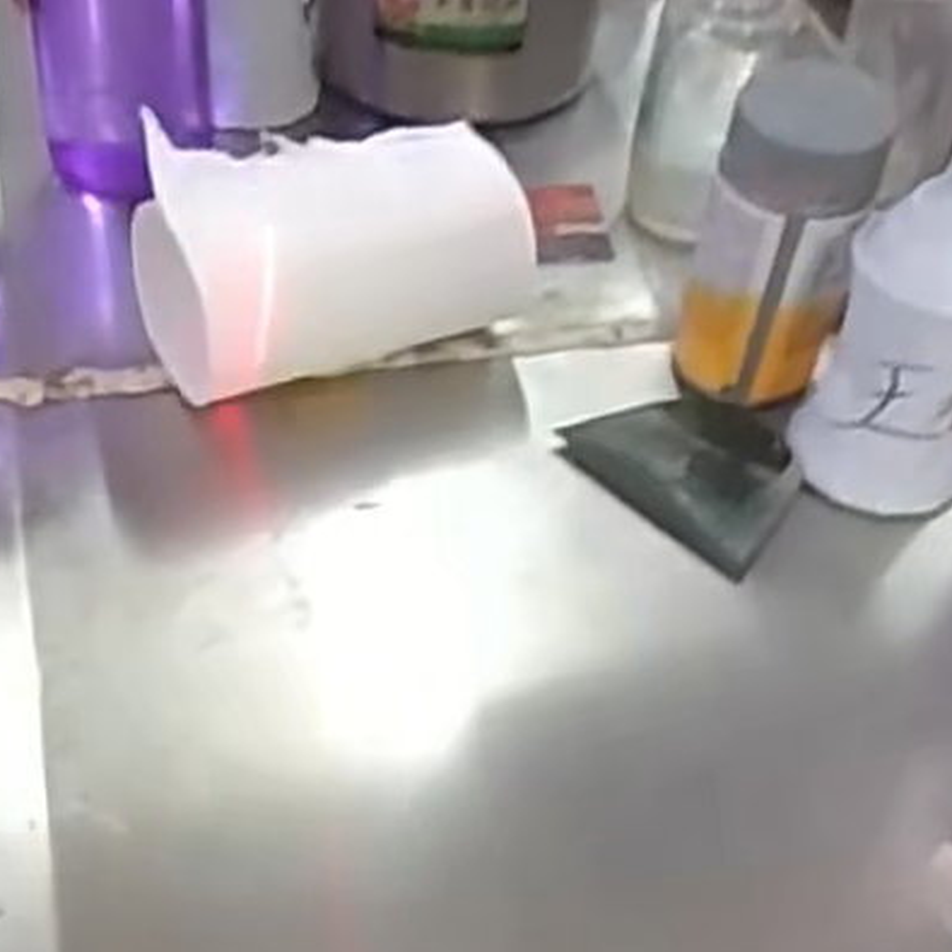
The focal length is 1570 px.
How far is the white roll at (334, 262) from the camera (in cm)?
58.0
